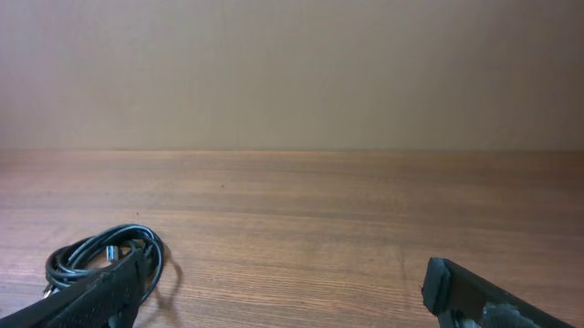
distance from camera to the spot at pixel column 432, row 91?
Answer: It's roughly 55.2 centimeters from the lens.
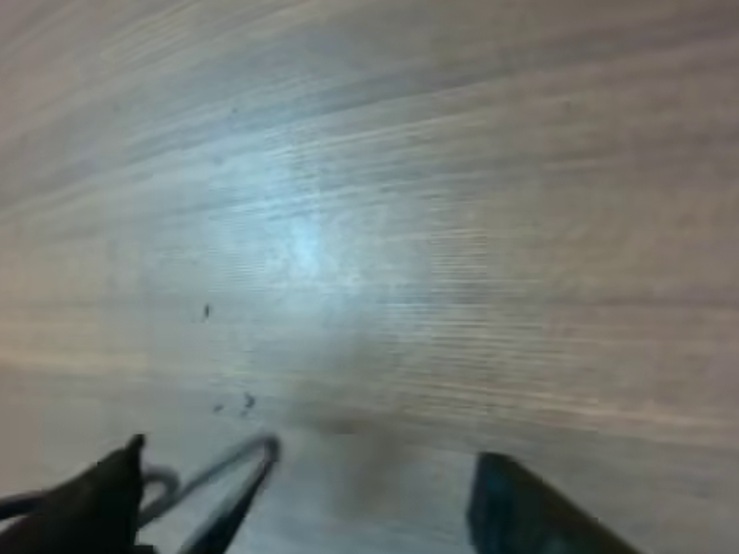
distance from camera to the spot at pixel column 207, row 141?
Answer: It's roughly 33.7 centimeters from the lens.
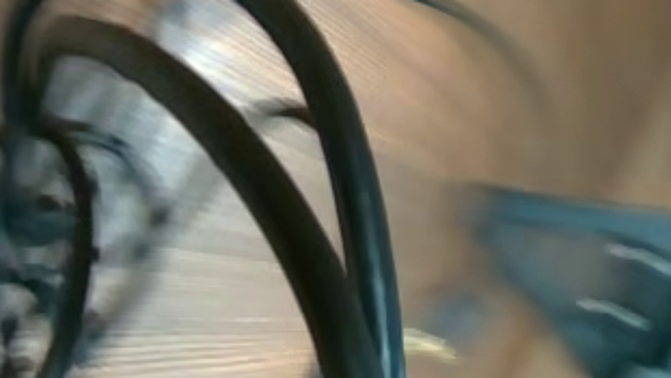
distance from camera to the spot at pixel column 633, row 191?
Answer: It's roughly 92.6 centimeters from the lens.
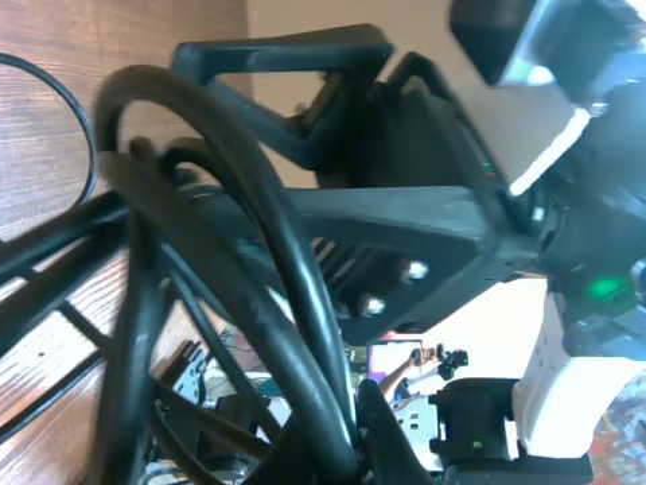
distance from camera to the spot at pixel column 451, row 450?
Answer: It's roughly 39.3 centimeters from the lens.
